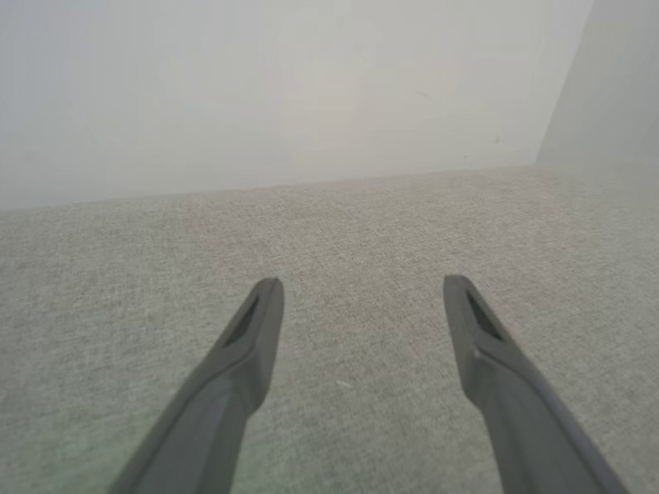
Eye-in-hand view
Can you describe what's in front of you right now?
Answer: I'm looking at an empty stretch of greyish, textured floor that looks like carpet, with plain pale walls meeting at a corner on the right. My two dark gripper fingers reach in from the bottom of the view, and there's a small pale speck on the floor between them.
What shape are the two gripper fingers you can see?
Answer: They are long and narrow with rounded tips, and each has a bend partway along.
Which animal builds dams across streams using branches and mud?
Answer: A beaver.
Quick one: depth of the spot at pixel [519, 399] (centimeters)?
Answer: Somewhere near 6.7cm.
